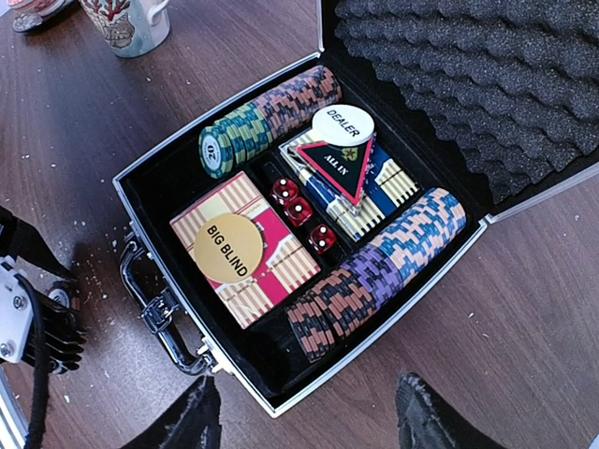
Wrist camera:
Prompt: If this photo were rotated a quarter turn anticlockwise, which part would the black metal handle end up in, bottom or top?
[a] top
[b] bottom
Response: b

Prompt: If you cut the photo in half but wanted to keep the part of the case at (159, 186), which half would you throw away, left or right?
[a] left
[b] right
Response: b

